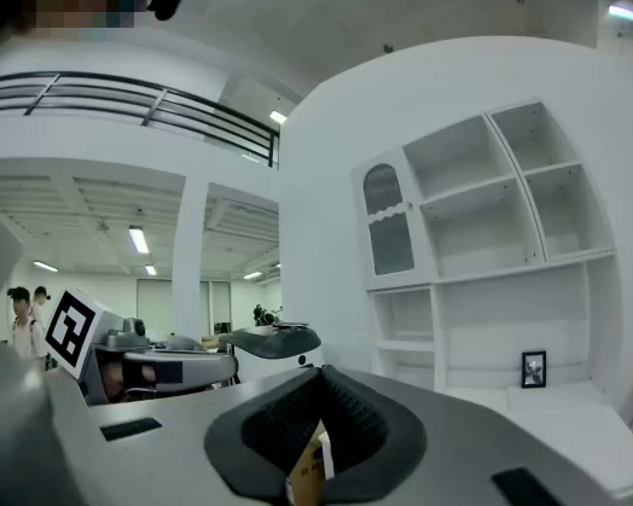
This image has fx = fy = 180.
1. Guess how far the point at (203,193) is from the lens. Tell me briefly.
Depth: 1.48 metres.
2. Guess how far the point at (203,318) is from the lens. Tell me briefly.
Depth: 5.52 metres.
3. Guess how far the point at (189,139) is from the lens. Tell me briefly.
Depth: 1.41 metres.
